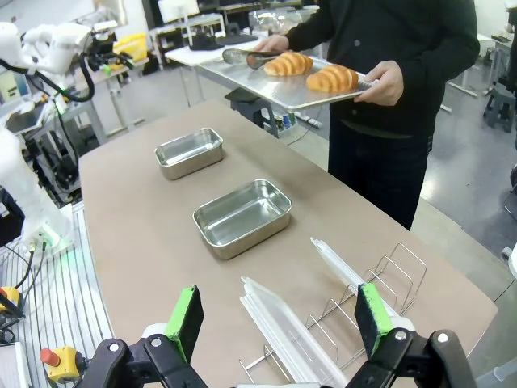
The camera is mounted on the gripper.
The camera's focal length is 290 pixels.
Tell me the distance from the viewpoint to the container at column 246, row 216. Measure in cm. Approximately 64.7 cm
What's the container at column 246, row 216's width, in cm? Approximately 19.2 cm
